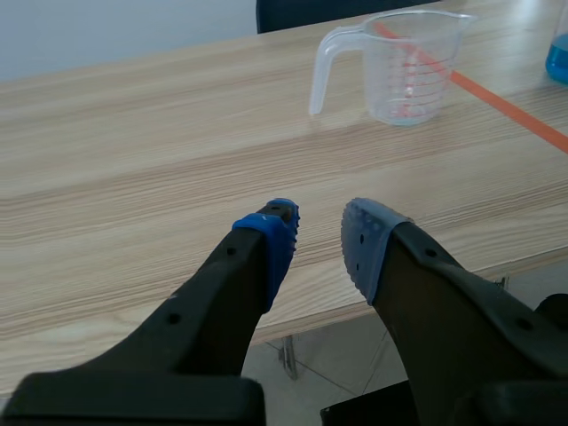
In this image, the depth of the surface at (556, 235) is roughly 23.1 cm.
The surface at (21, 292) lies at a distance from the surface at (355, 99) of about 36.6 cm.
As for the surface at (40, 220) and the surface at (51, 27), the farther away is the surface at (51, 27).
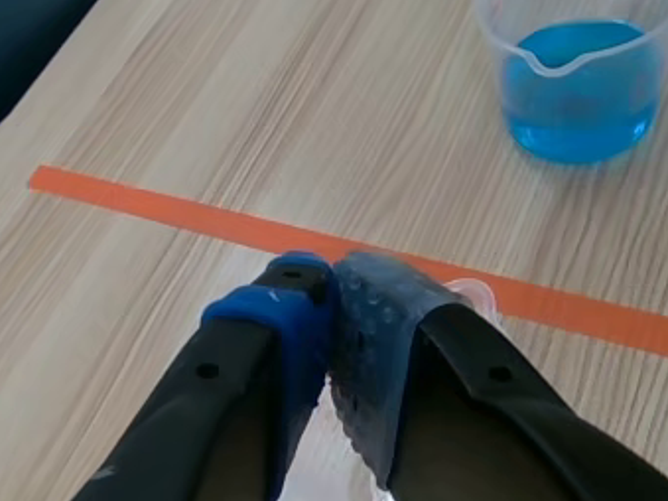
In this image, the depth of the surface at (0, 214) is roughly 51.1 cm.
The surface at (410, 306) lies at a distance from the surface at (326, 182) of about 35.5 cm.
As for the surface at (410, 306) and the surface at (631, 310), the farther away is the surface at (631, 310).
